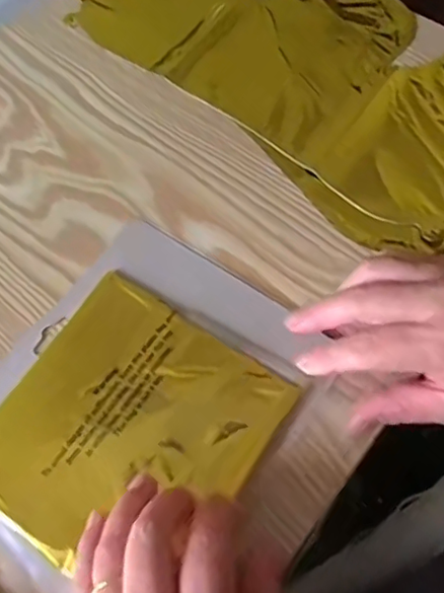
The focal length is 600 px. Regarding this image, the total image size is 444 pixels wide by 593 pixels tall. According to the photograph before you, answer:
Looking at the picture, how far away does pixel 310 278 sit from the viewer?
15.09 inches

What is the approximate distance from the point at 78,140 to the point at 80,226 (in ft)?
0.252

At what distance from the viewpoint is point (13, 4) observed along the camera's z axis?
50.2 cm

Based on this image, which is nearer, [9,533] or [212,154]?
[9,533]

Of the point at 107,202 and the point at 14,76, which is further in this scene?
the point at 14,76

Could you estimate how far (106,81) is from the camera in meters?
0.459

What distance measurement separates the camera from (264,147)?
0.427m

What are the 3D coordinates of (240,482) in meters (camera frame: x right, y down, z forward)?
(0.009, 0.093, 0.322)

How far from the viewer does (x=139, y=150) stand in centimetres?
42.8

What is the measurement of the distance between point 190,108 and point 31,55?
0.151m

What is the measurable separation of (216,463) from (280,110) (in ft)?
0.847

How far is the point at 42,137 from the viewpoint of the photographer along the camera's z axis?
434mm

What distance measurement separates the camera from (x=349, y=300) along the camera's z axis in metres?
0.319

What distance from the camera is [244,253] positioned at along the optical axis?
391mm

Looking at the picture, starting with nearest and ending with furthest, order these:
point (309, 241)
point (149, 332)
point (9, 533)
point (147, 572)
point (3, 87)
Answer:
point (147, 572), point (9, 533), point (149, 332), point (309, 241), point (3, 87)

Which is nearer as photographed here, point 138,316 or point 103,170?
point 138,316

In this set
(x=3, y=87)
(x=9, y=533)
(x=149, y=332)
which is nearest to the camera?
(x=9, y=533)

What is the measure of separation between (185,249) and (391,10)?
11.36 inches

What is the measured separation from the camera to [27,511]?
1.053 ft

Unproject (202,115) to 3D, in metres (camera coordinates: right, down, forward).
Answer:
(-0.015, -0.137, 0.439)

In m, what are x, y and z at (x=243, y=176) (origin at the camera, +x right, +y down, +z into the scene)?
(0.015, -0.085, 0.417)

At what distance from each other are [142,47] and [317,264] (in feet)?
0.789

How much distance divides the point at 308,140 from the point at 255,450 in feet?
0.722
